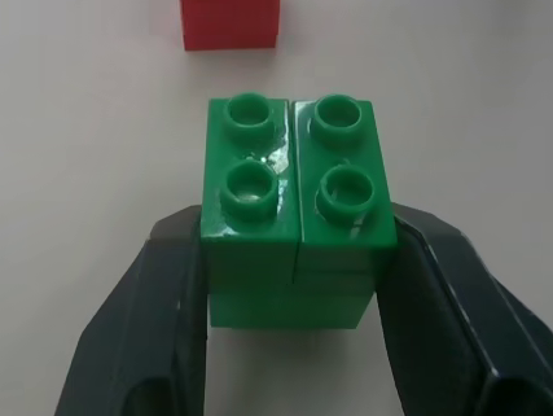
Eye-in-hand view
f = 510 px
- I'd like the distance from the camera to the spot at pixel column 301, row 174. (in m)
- 0.09 m
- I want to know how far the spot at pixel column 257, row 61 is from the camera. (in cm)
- 17 cm
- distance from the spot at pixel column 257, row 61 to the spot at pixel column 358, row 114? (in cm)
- 9 cm
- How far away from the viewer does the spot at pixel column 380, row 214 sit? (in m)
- 0.08 m
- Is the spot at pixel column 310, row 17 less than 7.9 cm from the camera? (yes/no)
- no
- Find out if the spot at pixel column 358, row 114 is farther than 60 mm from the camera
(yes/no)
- yes
